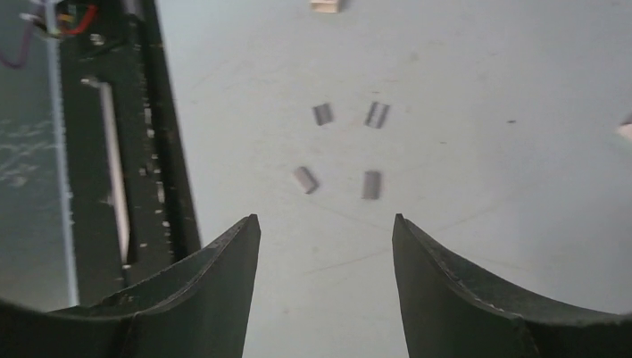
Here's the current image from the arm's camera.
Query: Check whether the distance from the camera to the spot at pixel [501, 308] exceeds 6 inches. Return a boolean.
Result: False
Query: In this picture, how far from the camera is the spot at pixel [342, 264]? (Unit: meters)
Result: 0.357 meters
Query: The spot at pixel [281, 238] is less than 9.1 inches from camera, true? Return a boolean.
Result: False
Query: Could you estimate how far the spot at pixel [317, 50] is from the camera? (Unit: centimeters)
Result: 42.0 centimeters
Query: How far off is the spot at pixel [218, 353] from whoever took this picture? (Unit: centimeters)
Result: 9.2 centimeters
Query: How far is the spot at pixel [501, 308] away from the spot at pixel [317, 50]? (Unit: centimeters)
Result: 39.0 centimeters
